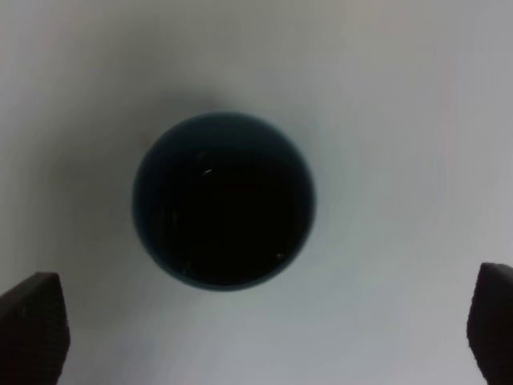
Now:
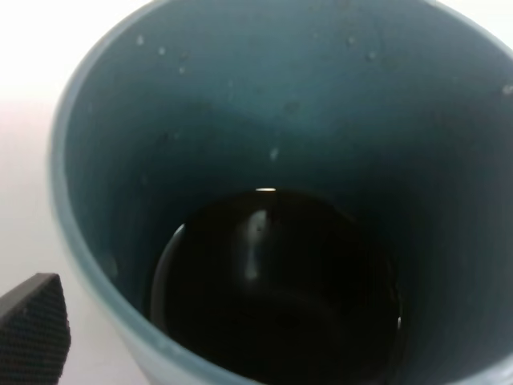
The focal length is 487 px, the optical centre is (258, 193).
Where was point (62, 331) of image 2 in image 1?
on the gripper
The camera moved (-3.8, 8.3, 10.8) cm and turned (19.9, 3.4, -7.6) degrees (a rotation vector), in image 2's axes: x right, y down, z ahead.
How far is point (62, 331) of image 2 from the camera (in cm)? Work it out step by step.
Same point in image 1: it moves with the camera, so can't triangulate
Estimated depth ≈ 11.7 cm
